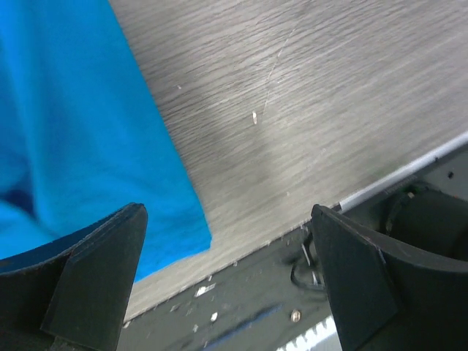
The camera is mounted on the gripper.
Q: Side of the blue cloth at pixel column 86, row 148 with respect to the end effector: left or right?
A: I'd say left.
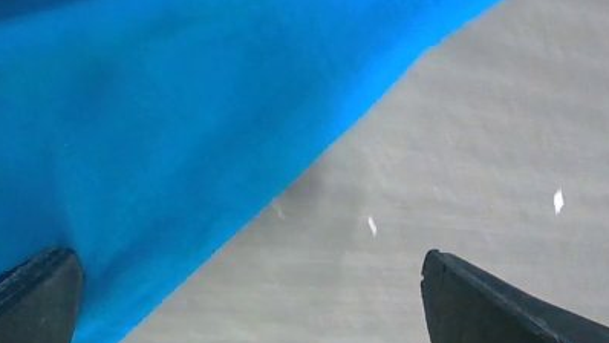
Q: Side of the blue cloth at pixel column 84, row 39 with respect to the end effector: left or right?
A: I'd say left.
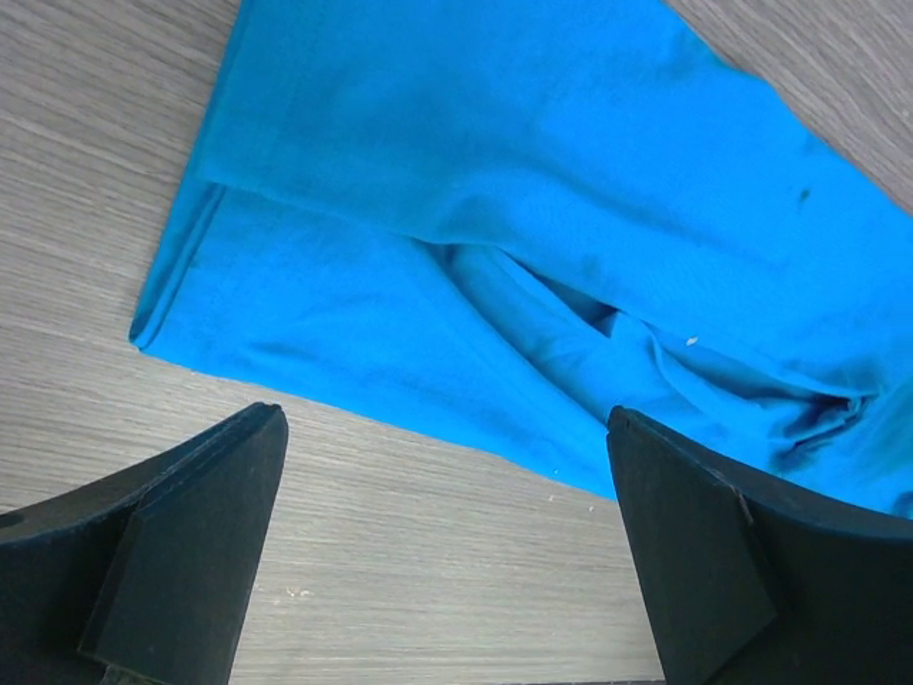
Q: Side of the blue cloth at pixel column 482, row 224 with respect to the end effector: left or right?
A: I'd say right.
